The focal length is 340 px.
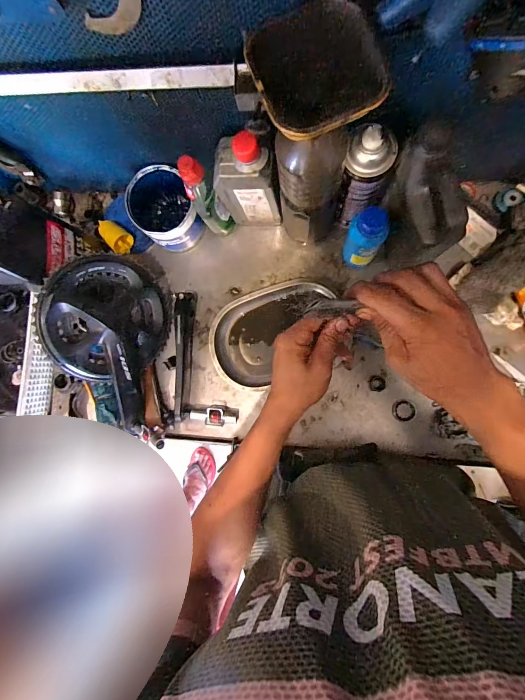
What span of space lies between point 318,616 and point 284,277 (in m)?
0.46

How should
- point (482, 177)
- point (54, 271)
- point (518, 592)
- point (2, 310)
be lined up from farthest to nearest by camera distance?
point (2, 310), point (482, 177), point (54, 271), point (518, 592)

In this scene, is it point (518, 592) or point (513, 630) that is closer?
point (513, 630)

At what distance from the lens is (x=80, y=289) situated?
49.4 cm

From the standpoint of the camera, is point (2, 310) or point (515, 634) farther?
point (2, 310)

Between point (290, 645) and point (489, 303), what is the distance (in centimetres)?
48.1

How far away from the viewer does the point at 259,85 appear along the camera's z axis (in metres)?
0.25

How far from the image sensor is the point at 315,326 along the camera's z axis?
1.221 feet

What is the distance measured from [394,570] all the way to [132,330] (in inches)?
18.68

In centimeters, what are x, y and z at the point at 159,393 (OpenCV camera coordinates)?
(-17.4, 7.4, 58.1)

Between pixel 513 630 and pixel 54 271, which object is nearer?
pixel 513 630

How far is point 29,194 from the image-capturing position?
1.968 ft

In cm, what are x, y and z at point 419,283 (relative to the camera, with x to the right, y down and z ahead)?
(13.3, -5.6, 29.2)

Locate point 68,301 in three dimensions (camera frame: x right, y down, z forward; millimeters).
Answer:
(-272, -68, 483)

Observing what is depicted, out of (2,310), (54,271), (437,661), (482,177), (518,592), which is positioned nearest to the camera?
(437,661)

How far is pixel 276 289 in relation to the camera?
0.56 metres

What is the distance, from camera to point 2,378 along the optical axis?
24.44 inches

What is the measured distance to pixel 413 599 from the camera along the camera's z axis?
209 millimetres

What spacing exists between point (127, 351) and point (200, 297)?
0.15 metres

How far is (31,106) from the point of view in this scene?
42.2cm

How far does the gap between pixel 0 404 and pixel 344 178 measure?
0.69 meters

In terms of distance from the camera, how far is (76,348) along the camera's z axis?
0.50 meters

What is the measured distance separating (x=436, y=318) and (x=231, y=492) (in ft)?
0.92
